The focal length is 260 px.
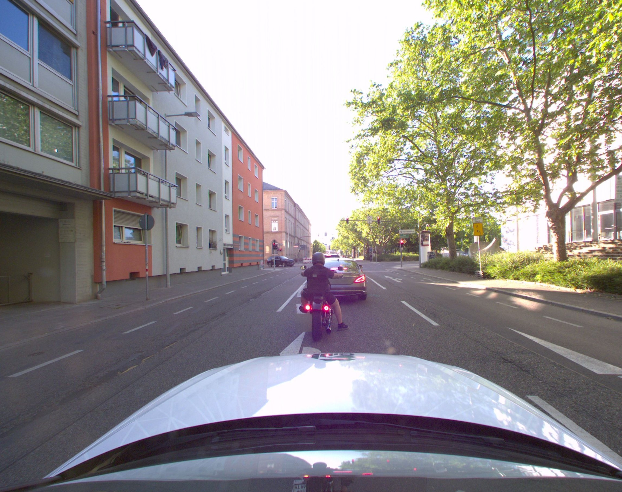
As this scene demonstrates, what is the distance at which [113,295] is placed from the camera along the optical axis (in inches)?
427

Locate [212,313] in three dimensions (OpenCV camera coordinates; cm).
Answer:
(-276, 188, 759)

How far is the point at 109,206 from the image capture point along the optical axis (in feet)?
35.0

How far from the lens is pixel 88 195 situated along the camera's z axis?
361 inches

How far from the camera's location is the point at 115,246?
10860mm

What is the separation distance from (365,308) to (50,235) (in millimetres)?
11036

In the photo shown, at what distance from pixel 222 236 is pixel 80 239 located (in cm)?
1114

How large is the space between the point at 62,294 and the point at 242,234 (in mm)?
16055

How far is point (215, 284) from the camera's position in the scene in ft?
50.0

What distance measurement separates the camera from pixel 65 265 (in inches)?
375

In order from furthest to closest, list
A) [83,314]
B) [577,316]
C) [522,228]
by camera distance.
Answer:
[522,228], [83,314], [577,316]

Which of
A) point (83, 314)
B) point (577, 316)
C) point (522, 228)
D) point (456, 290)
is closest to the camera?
point (577, 316)

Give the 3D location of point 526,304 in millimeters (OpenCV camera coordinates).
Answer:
(6508, 1750, 7377)

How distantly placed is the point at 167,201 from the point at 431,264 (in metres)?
20.6

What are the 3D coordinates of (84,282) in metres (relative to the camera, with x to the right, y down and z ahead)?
(-7.84, 1.27, 9.69)

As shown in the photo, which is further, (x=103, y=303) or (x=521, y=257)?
(x=521, y=257)

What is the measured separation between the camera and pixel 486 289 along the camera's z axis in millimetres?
10781

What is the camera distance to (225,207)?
853 inches

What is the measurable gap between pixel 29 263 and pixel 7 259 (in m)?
0.85

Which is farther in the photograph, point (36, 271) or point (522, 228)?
point (522, 228)

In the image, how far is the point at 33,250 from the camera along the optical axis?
9822 mm

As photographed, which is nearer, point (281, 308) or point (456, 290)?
point (281, 308)

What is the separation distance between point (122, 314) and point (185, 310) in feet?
5.69
